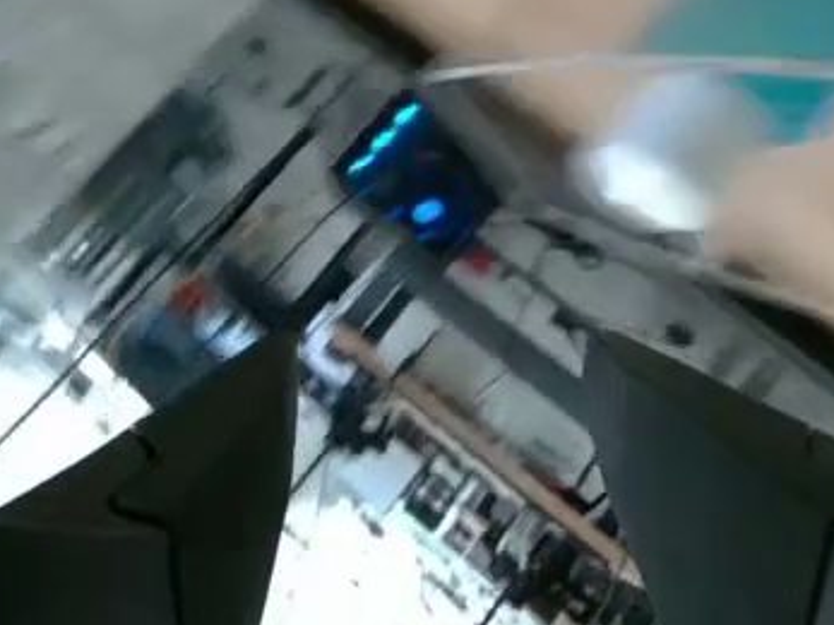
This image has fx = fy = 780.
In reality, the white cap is 2.1 centimetres wide.
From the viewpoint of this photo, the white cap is 12.5 centimetres away.
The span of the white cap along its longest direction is 2.9 centimetres.
